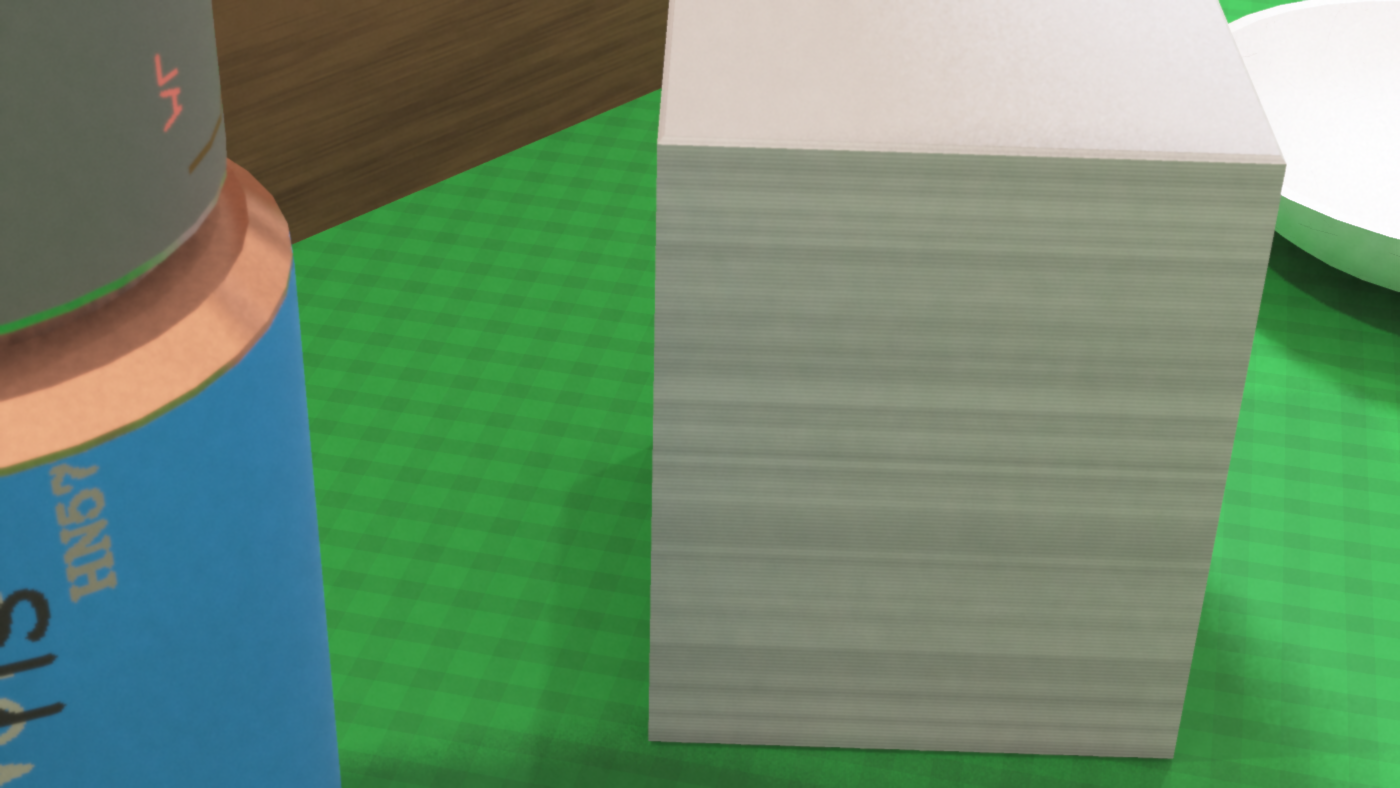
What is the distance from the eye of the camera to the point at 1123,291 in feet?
0.910

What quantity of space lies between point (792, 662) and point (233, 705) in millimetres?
105

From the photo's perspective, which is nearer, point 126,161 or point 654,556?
point 126,161

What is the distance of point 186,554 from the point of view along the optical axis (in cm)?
21.3

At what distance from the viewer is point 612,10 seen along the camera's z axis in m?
0.479

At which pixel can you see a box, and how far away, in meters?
[947, 367], 0.284 meters

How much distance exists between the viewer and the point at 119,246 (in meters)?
0.203

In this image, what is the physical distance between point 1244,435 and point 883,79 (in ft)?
0.458

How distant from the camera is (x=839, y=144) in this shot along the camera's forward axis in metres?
0.267

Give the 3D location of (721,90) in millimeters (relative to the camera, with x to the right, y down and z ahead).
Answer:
(3, -38, 278)

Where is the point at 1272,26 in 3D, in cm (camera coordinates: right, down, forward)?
(12.3, -7.9, 47.6)

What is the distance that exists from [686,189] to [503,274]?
165 mm

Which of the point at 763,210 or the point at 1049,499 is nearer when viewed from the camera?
the point at 763,210

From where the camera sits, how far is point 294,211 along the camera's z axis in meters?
0.436

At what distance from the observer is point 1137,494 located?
295 millimetres

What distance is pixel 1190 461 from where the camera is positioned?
0.292 metres

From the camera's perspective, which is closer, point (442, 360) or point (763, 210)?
point (763, 210)

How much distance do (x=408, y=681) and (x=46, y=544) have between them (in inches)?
5.31
